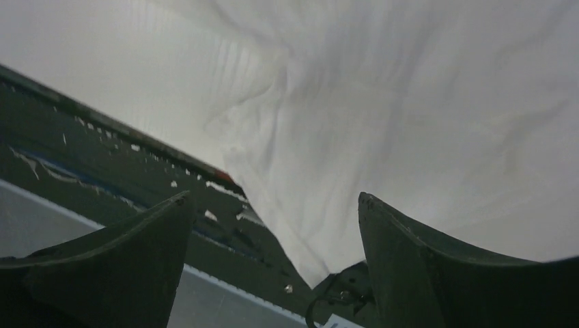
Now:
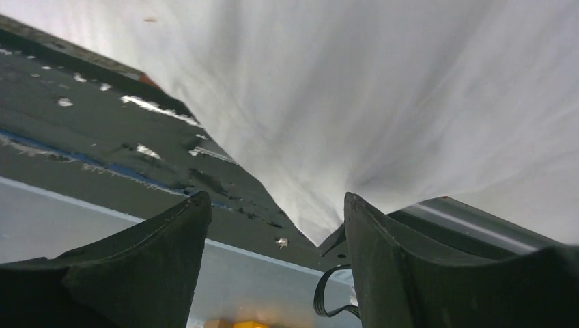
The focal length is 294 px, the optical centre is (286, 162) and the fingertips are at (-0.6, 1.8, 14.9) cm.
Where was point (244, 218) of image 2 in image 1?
[264, 267]
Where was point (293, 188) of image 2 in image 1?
[297, 242]
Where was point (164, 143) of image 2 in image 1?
[222, 210]
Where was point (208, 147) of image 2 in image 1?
[248, 214]
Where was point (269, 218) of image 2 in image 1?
[280, 267]
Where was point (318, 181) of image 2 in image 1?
[313, 239]
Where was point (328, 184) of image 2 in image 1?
[319, 241]
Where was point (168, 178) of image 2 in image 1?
[219, 234]
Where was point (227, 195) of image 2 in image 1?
[254, 248]
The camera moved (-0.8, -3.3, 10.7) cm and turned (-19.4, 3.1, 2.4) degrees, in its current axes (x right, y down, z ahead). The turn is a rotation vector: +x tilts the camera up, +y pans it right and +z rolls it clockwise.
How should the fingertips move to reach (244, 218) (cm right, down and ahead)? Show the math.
Match in image 1: (264, 267)
Lens distortion: small
Corrected for the turn = (264, 267) rotated by (19.4, -3.1, -2.4) degrees = (252, 165)
Disparity in y = 165 − 218 = -53 px
Pixels from centre = 165 − 162 = 3 px
Depth = (focal length × move down − pixels from centre × move ahead) / disparity = (294 × (-3.3) − 3 × 10.7) / (-53) = (-970.2 − 32.1) / (-53) = -1002.3 / (-53) = 18.9 cm
Right of the camera = (x − centre x) × depth / focal length = (244 − 286) × 18.9 / 294 = -2.7 cm
Down from the camera = (y − centre y) × depth / focal length = (218 − 162) × 18.9 / 294 = 3.6 cm
Offset = (right, down, depth) − fingertips = (-2.7, 3.6, 18.9) − (-0.6, 1.8, 14.9) = (-2.1, 1.8, 4.0) cm
Between the fingers? no
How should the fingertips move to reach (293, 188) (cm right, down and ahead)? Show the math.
Match in image 1: (297, 242)
Lens distortion: small
Corrected for the turn = (297, 242) rotated by (19.4, -3.1, -2.4) degrees = (282, 140)
Disparity in y = 140 − 188 = -48 px
Pixels from centre = 140 − 162 = -22 px
Depth = (focal length × move down − pixels from centre × move ahead) / disparity = (294 × (-3.3) − (-22) × 10.7) / (-48) = (-970.2 − (-235.4)) / (-48) = -734.8 / (-48) = 15.3 cm
Right of the camera = (x − centre x) × depth / focal length = (293 − 286) × 15.3 / 294 = 0.4 cm
Down from the camera = (y − centre y) × depth / focal length = (188 − 162) × 15.3 / 294 = 1.4 cm
Offset = (right, down, depth) − fingertips = (0.4, 1.4, 15.3) − (-0.6, 1.8, 14.9) = (1.0, -0.4, 0.4) cm
Between the fingers? maybe
